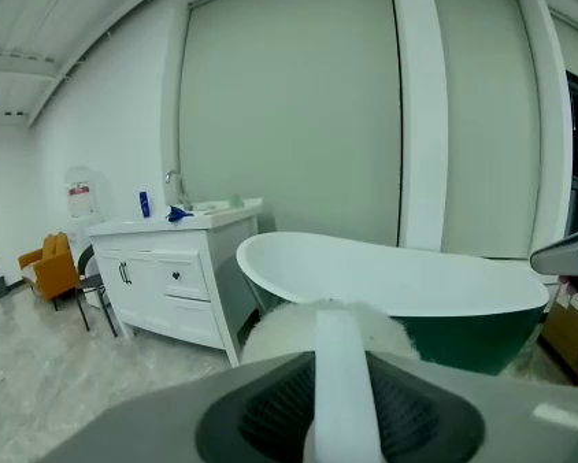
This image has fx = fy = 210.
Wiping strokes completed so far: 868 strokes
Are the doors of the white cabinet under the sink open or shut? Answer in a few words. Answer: They are shut.
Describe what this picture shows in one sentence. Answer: A gripper holding a white fluffy-headed tool is in front of a freestanding bathtub and a white sink cabinet, with an orange armchair and a water dispenser in the background.
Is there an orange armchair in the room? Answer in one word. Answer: Yes
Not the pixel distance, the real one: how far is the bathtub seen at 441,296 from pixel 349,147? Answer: 96.8 centimetres
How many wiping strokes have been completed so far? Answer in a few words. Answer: 868 strokes
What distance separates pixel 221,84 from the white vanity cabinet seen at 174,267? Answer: 120.1 centimetres
